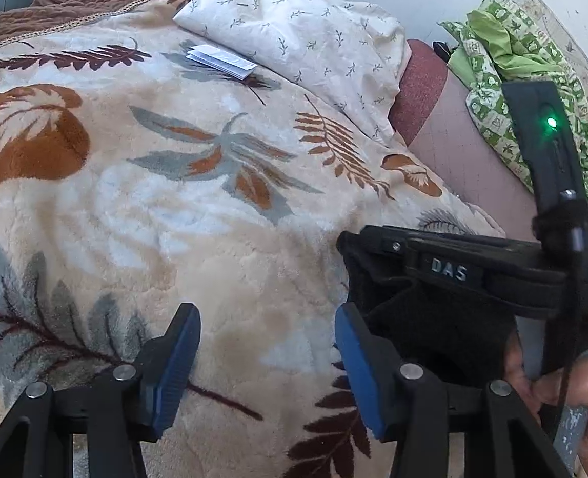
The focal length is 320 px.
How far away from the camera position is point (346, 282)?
232 mm

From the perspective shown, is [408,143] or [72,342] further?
[408,143]

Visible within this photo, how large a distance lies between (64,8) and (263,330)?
0.483 meters

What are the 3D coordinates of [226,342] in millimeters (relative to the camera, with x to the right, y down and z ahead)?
(-31, 49, 141)

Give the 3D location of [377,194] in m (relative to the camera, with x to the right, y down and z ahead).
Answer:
(0.094, -0.049, 0.344)

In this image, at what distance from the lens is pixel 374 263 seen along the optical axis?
21.6 cm

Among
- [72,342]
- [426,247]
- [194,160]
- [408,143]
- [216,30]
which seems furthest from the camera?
[408,143]

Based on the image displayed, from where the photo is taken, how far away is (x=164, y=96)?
0.832 feet

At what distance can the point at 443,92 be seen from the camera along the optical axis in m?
0.544

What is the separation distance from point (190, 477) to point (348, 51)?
52.2cm

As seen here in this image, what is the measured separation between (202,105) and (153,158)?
10.4cm

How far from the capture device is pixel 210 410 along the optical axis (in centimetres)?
12.0

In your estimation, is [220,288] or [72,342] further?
[220,288]

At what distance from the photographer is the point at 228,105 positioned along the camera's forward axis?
0.969 feet

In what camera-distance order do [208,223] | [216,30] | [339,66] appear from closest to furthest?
[208,223]
[216,30]
[339,66]

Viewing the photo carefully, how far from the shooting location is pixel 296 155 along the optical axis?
311 mm

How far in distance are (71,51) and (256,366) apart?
1.153 ft

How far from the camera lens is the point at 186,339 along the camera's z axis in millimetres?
91

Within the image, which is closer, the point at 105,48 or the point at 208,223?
the point at 208,223

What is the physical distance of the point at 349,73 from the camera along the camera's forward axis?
17.11 inches

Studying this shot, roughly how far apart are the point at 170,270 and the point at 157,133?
0.126 metres

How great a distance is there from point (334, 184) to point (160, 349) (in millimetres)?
259

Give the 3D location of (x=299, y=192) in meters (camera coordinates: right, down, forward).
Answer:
(0.005, -0.040, 0.270)
